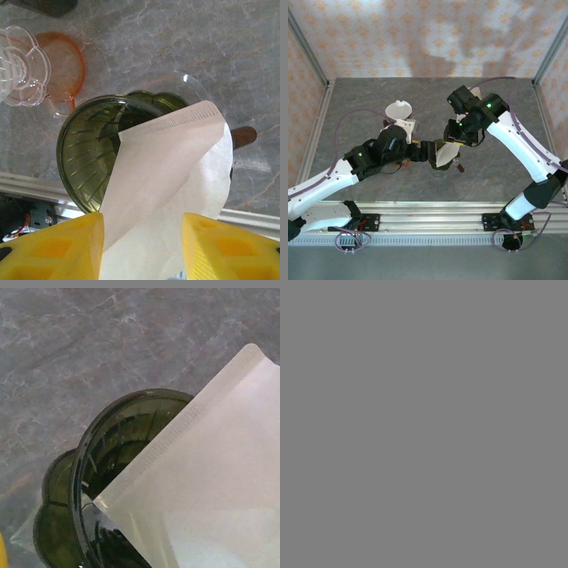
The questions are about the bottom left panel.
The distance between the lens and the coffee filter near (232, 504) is 17.1 centimeters.
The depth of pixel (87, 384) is 38.2 centimeters.
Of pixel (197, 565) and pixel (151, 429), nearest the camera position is pixel (197, 565).
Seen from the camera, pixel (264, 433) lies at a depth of 18.0 centimeters.
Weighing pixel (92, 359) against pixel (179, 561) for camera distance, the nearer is pixel (179, 561).
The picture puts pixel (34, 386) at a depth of 35.3 centimeters.
